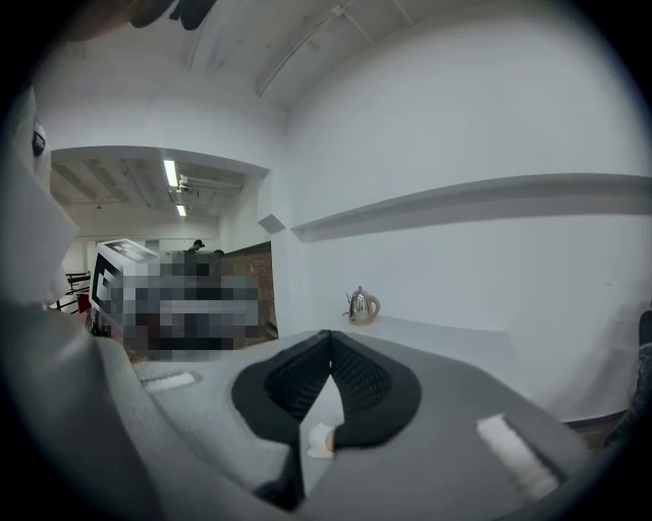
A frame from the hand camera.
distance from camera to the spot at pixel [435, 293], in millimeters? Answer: Approx. 728 mm
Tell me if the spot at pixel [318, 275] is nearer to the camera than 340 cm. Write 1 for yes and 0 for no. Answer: 1
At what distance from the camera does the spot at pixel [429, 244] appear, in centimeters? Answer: Approx. 74.3 cm
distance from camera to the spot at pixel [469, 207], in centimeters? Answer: Approx. 58.5 cm
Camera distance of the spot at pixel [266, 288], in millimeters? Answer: Approx. 2377 mm
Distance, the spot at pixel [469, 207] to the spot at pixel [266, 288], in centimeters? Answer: Approx. 258.9 cm
